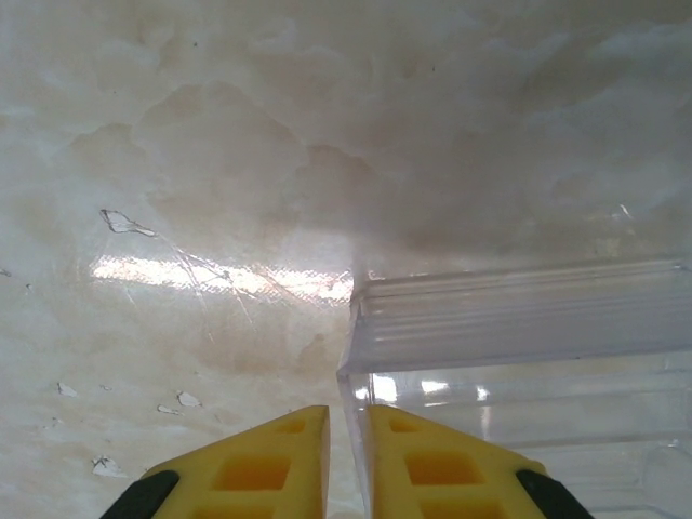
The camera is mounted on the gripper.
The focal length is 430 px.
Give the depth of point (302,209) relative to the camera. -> about 13.0 centimetres
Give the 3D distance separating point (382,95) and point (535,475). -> about 9.5 centimetres
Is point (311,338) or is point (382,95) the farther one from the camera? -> point (311,338)
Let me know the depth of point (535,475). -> about 6.1 centimetres
